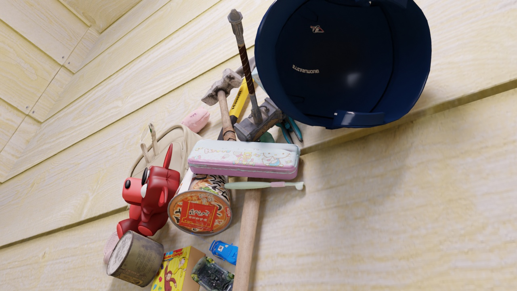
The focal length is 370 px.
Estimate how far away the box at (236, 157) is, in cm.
71.0
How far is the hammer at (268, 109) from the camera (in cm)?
64.1
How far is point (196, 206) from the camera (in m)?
0.693
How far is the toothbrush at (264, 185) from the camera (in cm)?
68.4
